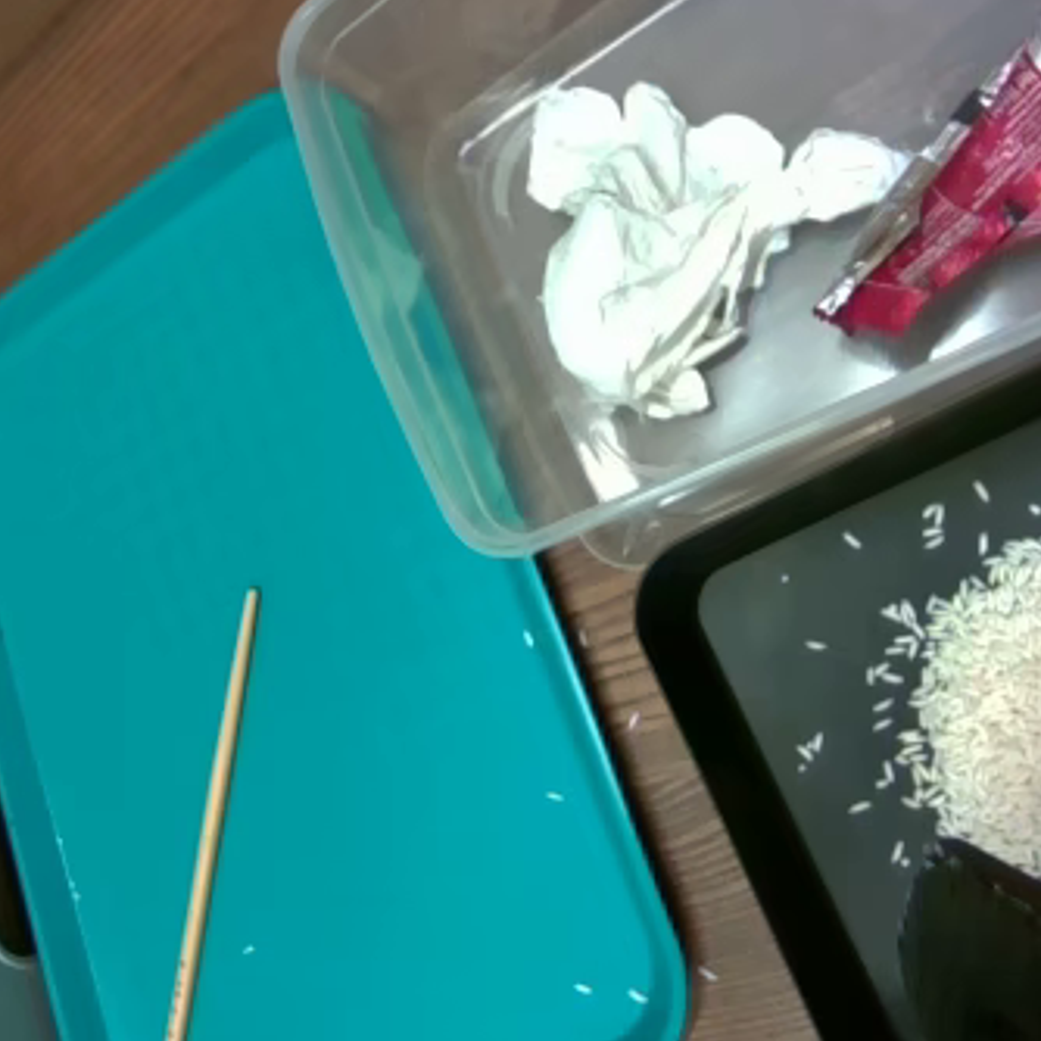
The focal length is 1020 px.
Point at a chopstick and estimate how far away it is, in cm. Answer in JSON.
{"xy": [247, 634], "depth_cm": 43.7}
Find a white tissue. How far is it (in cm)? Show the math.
Pixel: (684, 194)
Edge pixels: (654, 414), (725, 117)
Apparent size = √((725 − 654)² + (414 − 117)²) = 305 px
True size ≈ 10.1 cm
Depth = focal length × true size / apparent size = 1020 × 10.1 / 305 = 33.8 cm
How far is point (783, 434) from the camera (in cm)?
24.0
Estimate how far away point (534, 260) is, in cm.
37.3
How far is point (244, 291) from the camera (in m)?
0.446
